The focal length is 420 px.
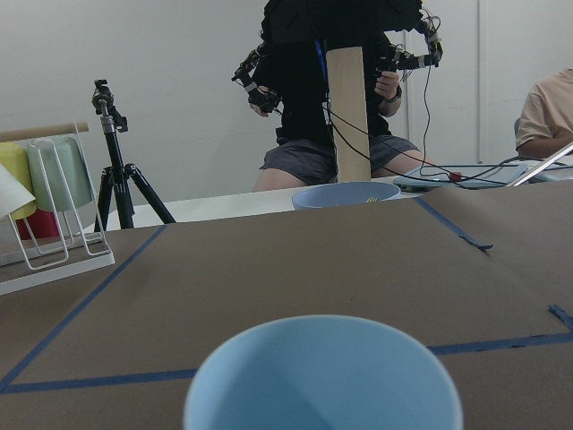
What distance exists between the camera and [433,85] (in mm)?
2408

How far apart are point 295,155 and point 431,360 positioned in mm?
1337

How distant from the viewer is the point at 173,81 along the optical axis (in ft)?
7.71

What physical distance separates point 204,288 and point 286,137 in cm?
127.2

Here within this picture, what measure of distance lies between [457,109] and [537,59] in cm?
51.9

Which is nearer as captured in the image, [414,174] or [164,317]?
[164,317]

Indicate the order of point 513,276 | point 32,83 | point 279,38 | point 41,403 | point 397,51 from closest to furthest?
point 41,403 < point 513,276 < point 279,38 < point 397,51 < point 32,83

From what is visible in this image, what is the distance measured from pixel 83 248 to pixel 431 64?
3.629 ft

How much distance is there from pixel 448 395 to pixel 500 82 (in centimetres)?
267.7

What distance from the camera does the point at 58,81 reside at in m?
2.32

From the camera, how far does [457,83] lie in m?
2.41

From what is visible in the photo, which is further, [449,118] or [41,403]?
[449,118]

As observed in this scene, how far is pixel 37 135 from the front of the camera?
50.0 cm

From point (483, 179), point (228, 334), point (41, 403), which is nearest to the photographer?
point (41, 403)

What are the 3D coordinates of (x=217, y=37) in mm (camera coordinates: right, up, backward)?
(-385, 992, -2293)

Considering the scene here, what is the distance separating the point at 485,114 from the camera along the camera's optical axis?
2.46m

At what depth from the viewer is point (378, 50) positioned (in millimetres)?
1355

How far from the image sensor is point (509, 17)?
7.607 feet

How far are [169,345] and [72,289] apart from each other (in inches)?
7.77

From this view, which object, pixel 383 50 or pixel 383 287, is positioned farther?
pixel 383 50

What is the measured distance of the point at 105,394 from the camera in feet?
0.90

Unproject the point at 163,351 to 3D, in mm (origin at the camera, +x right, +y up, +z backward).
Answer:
(-94, -102, -316)

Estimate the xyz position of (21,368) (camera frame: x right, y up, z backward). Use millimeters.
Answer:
(-202, -115, -315)
